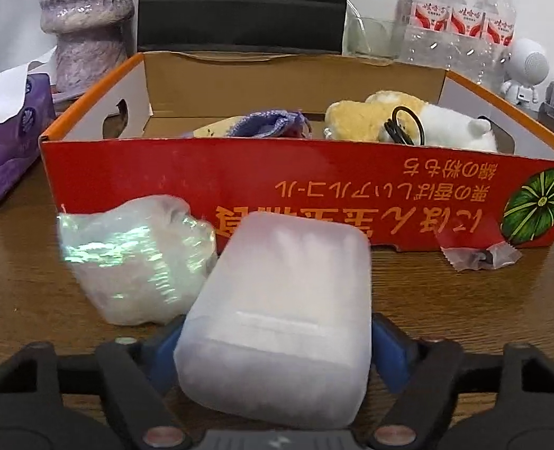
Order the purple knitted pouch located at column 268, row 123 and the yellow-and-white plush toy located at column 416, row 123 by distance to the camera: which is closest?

The nearer one is the purple knitted pouch.

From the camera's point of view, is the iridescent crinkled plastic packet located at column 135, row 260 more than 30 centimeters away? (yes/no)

no

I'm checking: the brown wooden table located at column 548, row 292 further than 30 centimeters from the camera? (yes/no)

no

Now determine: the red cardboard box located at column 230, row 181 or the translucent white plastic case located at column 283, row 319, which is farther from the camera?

The red cardboard box sits farther back.

